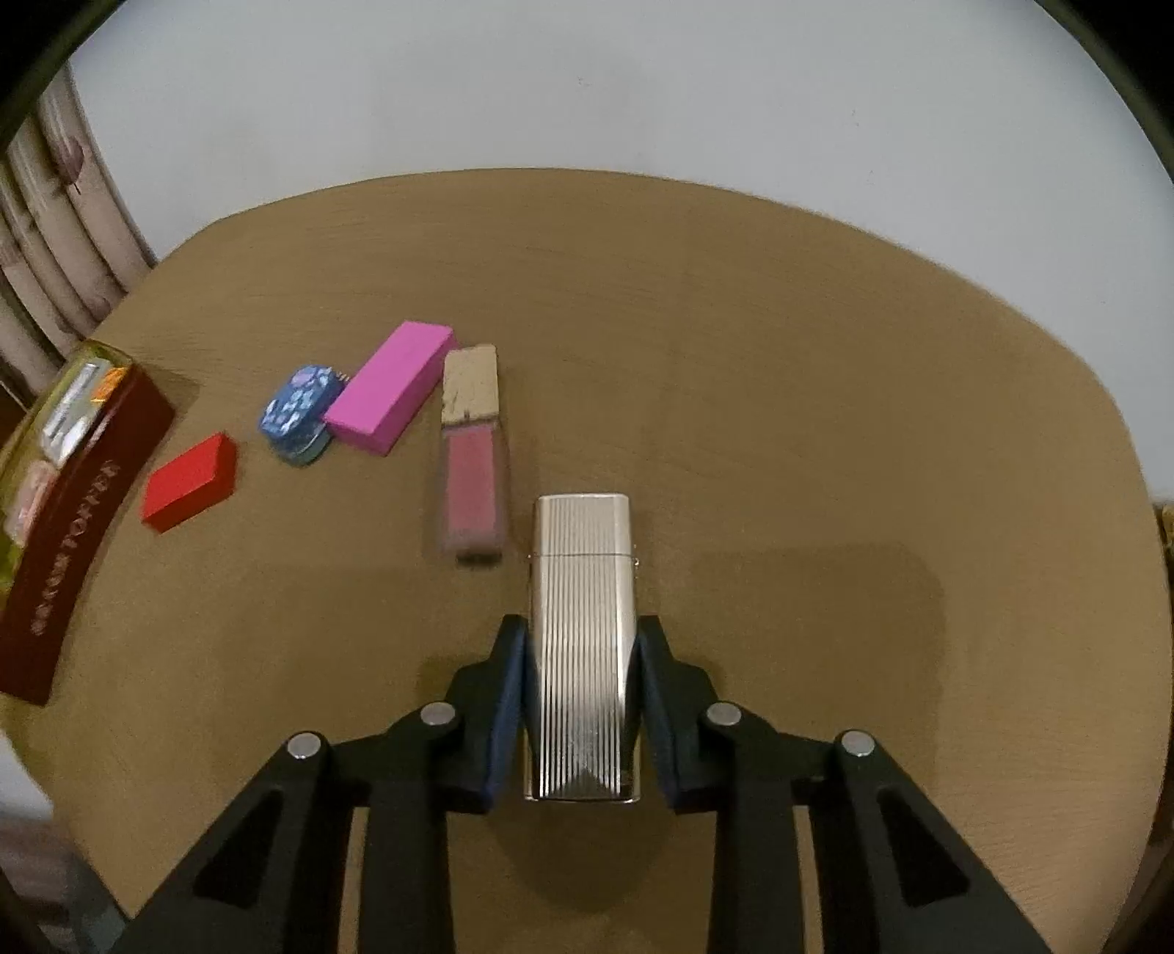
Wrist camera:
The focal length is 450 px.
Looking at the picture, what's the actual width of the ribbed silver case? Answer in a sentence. The width across the ribbed silver case works out to 2.6 cm.
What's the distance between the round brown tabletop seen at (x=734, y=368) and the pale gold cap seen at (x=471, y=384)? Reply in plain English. Straight-line distance, the round brown tabletop to the pale gold cap: 10.8 cm.
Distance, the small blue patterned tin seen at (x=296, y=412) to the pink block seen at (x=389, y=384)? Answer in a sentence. From the small blue patterned tin to the pink block seen at (x=389, y=384) it is 4.3 cm.
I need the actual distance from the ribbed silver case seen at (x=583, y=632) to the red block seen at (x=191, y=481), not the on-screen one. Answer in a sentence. Measured point to point, the ribbed silver case and the red block seen at (x=191, y=481) are 19.4 cm apart.
